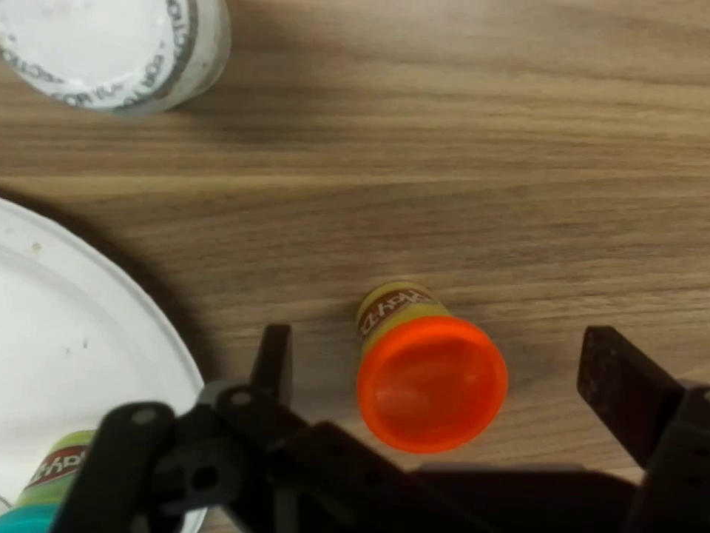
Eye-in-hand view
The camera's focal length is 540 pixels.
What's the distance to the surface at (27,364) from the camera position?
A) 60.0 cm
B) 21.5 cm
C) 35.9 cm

B)

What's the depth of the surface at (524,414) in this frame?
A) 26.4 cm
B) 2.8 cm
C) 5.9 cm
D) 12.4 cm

A)

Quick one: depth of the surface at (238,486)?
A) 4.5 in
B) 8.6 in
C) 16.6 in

A)

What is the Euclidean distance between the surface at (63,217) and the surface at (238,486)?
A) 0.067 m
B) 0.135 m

B)

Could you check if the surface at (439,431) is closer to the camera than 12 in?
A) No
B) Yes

B)

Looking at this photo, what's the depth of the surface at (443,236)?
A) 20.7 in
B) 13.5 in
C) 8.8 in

C)

